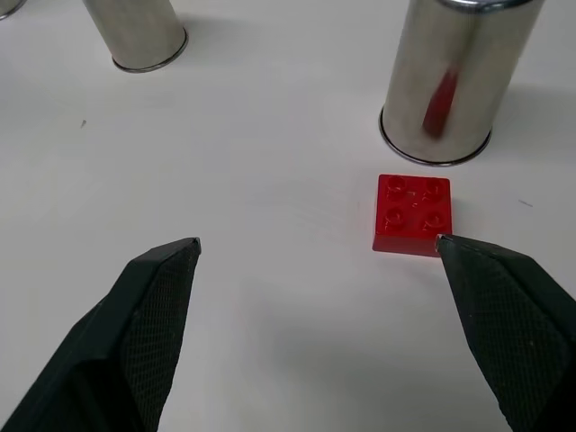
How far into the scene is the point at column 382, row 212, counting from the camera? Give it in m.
approx. 0.158 m
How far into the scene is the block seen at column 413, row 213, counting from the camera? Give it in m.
approx. 0.156 m
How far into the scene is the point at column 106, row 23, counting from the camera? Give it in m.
approx. 0.234 m
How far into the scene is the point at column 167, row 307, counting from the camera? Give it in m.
approx. 0.076 m
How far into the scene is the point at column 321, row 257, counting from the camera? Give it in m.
approx. 0.168 m
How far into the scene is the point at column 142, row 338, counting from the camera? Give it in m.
approx. 0.064 m
